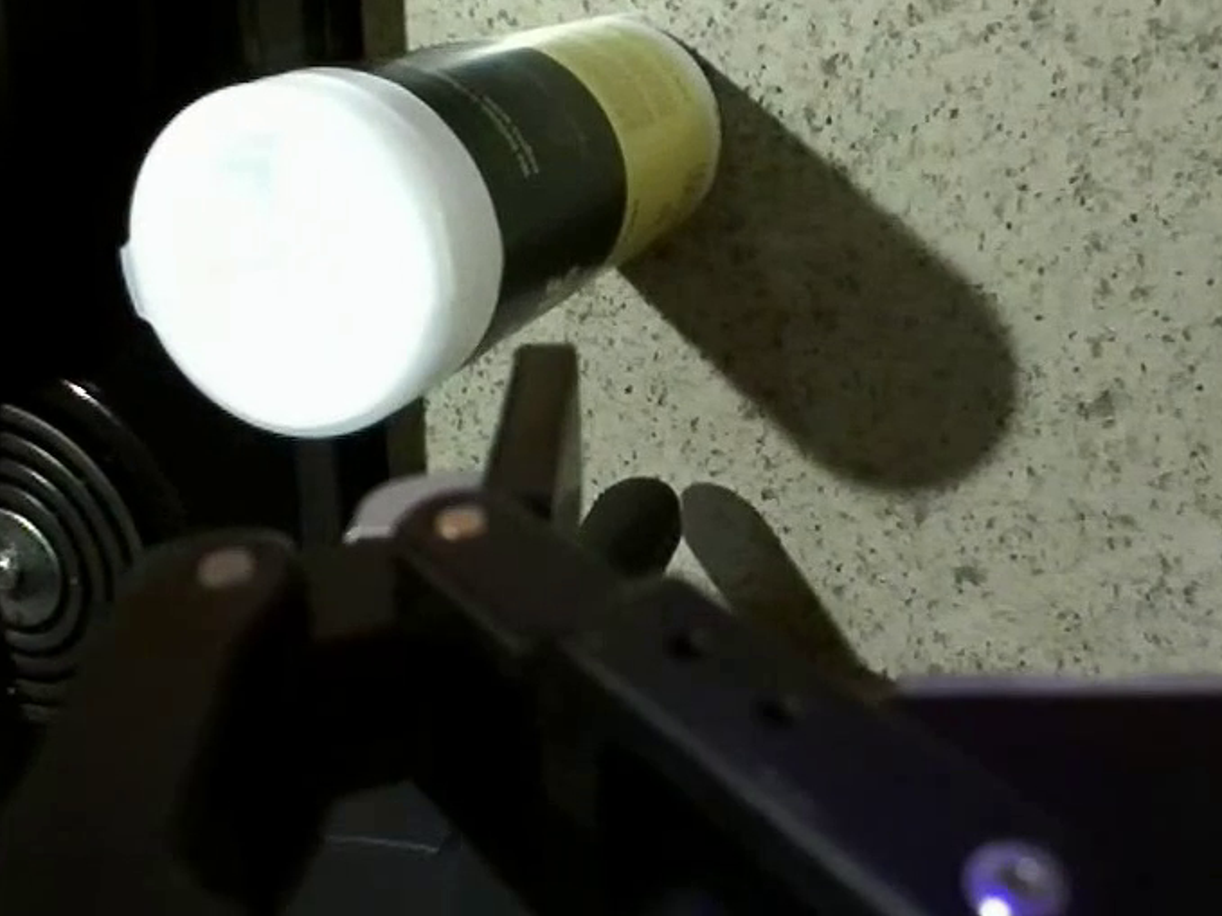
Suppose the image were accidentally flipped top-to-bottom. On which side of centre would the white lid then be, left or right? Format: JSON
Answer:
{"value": "left"}
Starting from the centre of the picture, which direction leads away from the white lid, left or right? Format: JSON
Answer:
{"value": "right"}
